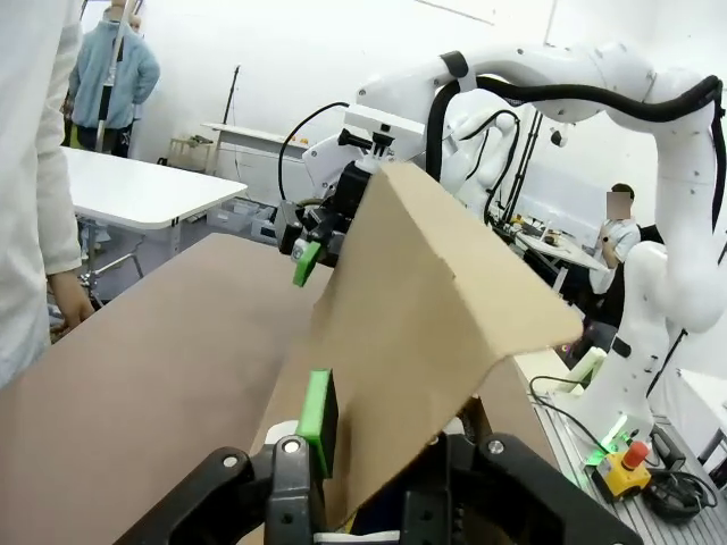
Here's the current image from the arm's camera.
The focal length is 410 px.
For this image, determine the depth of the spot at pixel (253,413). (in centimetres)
Somewhere near 38.3 centimetres.

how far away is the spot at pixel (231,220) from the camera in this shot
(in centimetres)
The depth is 334.9 centimetres.

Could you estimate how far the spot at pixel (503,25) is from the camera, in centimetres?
Depth: 319.2 centimetres.

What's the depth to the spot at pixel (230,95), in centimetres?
Roughly 354.9 centimetres from the viewpoint.

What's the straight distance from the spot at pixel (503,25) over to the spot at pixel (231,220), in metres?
It comes to 3.062 metres.

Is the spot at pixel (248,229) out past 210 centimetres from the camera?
Yes.

